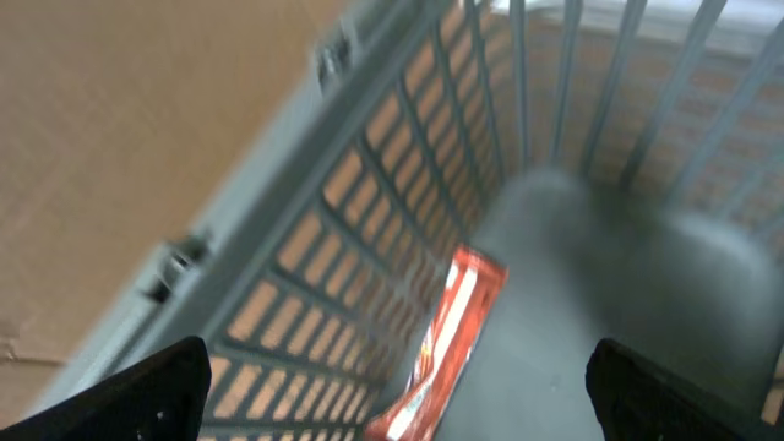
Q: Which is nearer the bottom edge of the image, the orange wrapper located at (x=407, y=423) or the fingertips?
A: The orange wrapper located at (x=407, y=423).
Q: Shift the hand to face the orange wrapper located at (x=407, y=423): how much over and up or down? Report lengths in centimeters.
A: Right 0.9 cm; down 19.8 cm.
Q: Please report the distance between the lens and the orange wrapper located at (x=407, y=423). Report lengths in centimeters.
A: 30.1 cm.
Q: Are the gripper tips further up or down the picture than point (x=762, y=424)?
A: Up.
